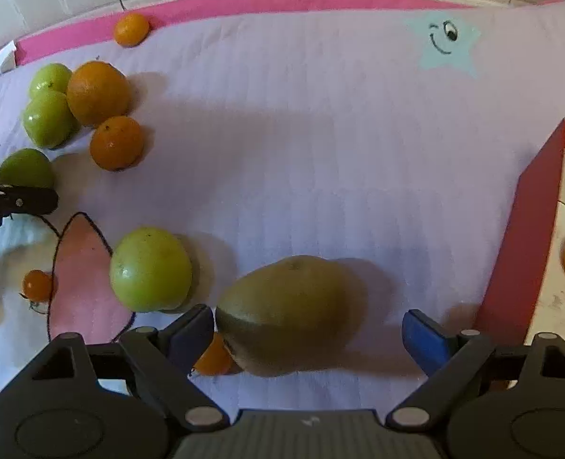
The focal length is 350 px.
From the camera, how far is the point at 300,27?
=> Depth: 11.2 in.
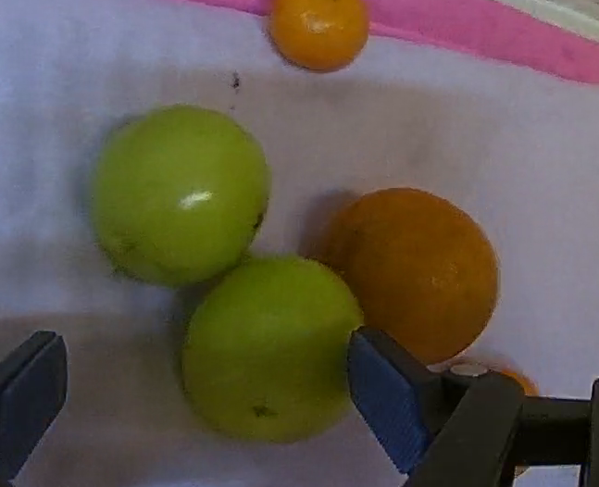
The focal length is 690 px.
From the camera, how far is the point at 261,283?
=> Depth: 6.7 in.
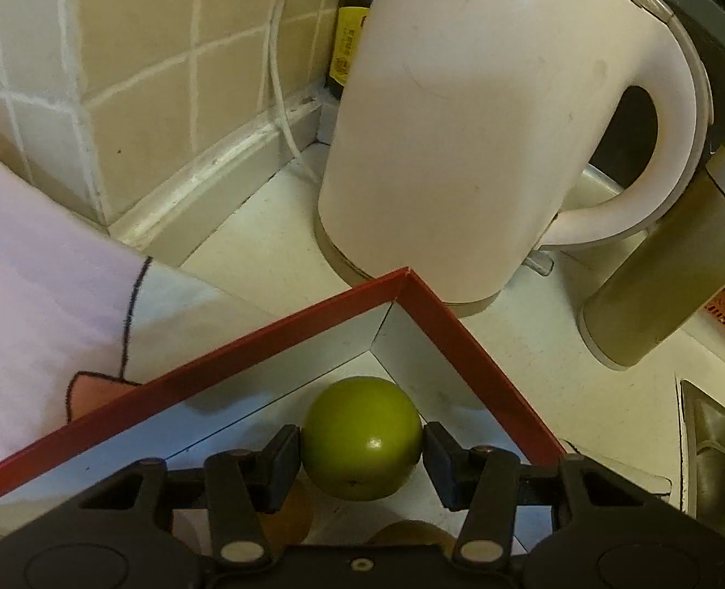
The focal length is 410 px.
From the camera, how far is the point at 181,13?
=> Depth: 6.1 in.
